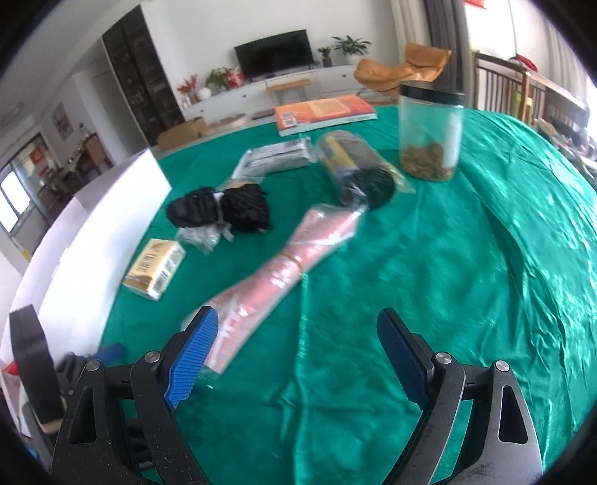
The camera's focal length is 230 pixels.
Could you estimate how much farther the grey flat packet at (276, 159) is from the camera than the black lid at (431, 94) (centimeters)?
15.3 centimeters.
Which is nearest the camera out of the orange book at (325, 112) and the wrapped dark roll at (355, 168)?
The wrapped dark roll.
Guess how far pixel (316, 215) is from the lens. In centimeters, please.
21.8 centimeters.
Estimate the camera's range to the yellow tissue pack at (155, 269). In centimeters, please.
22.1 centimeters.
